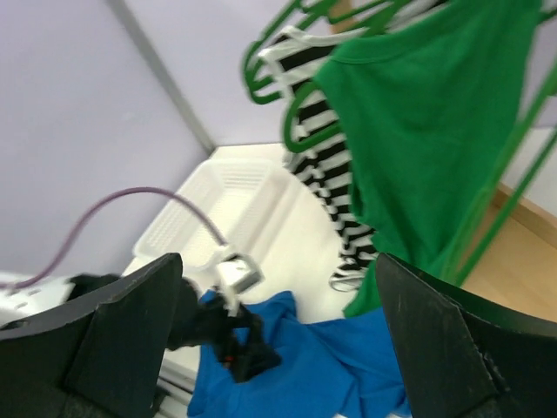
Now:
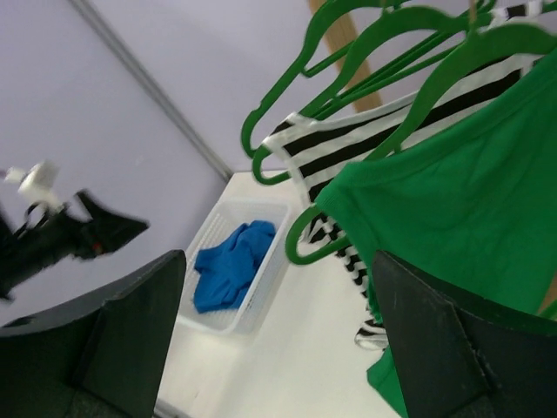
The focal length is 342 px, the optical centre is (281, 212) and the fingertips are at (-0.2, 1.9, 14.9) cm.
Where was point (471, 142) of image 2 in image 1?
[442, 35]
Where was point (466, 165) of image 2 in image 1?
[439, 55]
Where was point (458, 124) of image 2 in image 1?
[432, 13]
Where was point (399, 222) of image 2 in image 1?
[384, 110]
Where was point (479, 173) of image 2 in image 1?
[450, 66]
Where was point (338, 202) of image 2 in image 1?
[334, 77]
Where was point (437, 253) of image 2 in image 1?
[412, 153]
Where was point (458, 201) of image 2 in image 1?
[432, 96]
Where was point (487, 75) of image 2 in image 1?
out of view
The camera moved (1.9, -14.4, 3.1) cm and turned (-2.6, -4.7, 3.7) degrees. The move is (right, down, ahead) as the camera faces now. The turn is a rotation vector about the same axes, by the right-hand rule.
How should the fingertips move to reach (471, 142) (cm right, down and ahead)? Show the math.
In image 1: (442, 35)
Lens distortion: small
Corrected for the turn = (442, 35) rotated by (2.6, 4.7, -3.7) degrees = (469, -5)
Disparity in y = -5 - 142 = -147 px
Pixels from centre = -5 - 212 = -217 px
Depth = (focal length * move down - pixels from centre * move ahead) / disparity = (342 * (-14.4) - (-217) * 3.1) / (-147) = (-4924.8 - (-672.7)) / (-147) = -4252.1 / (-147) = 28.9 cm
Right of the camera ~ 16.2 cm
Down from the camera ~ -6.0 cm
From the fingertips = (right, down, depth) - fingertips = (16.2, -6.0, 28.9) - (-0.2, 1.9, 14.9) = (16.4, -7.9, 14.0) cm
Between the fingers? no
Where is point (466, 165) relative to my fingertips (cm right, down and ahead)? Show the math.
In image 1: (439, 55)
Lens distortion: small
Corrected for the turn = (439, 55) rotated by (2.6, 4.7, -3.7) degrees = (467, 17)
Disparity in y = 17 - 165 = -148 px
Pixels from centre = 17 - 212 = -195 px
Depth = (focal length * move down - pixels from centre * move ahead) / disparity = (342 * (-14.4) - (-195) * 3.1) / (-148) = (-4924.8 - (-604.5)) / (-148) = -4320.3 / (-148) = 29.2 cm
Right of the camera = (x - centre x) * depth / focal length = (466 - 281) * 29.2 / 342 = 15.8 cm
Down from the camera = (y - centre y) * depth / focal length = (165 - 212) * 29.2 / 342 = -4.0 cm
From the fingertips = (right, down, depth) - fingertips = (15.8, -4.0, 29.2) - (-0.2, 1.9, 14.9) = (16.0, -5.9, 14.3) cm
Between the fingers? no
